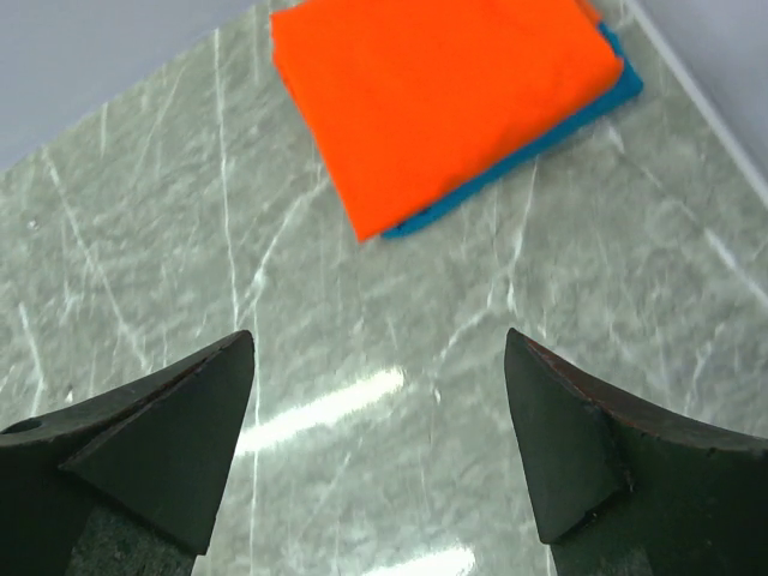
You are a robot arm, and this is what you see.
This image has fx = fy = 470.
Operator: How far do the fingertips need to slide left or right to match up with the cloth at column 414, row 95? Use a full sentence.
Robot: The left-right offset of the cloth at column 414, row 95 with respect to the end effector is 18 millimetres right.
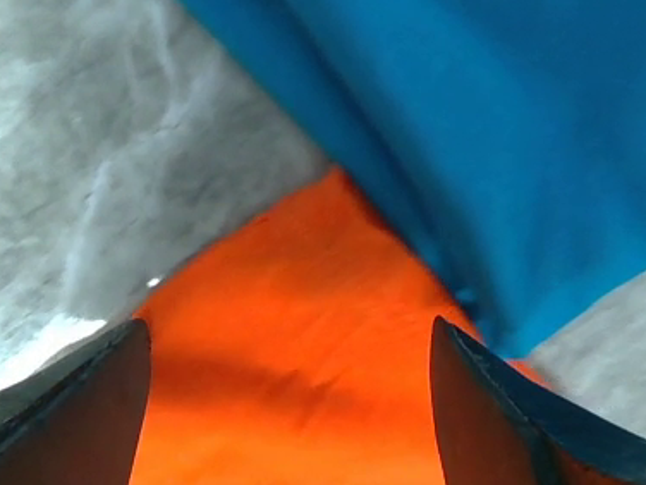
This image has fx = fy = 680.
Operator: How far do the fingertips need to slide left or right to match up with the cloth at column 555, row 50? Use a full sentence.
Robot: The left-right offset of the cloth at column 555, row 50 with respect to the end effector is 49 millimetres right.
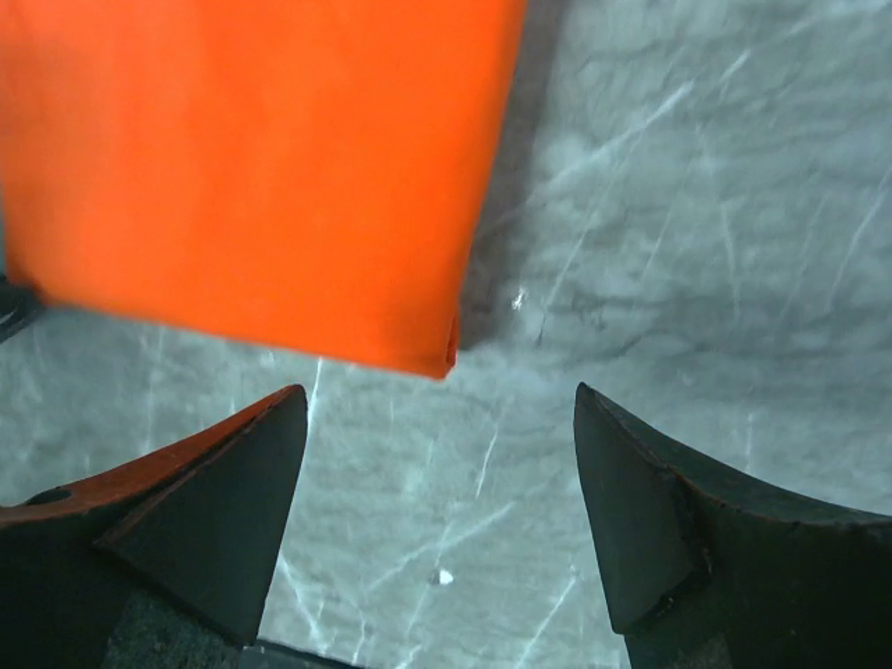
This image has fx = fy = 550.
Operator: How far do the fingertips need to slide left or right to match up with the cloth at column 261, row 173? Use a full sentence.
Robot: The left-right offset of the cloth at column 261, row 173 with respect to the end effector is 56 millimetres left.
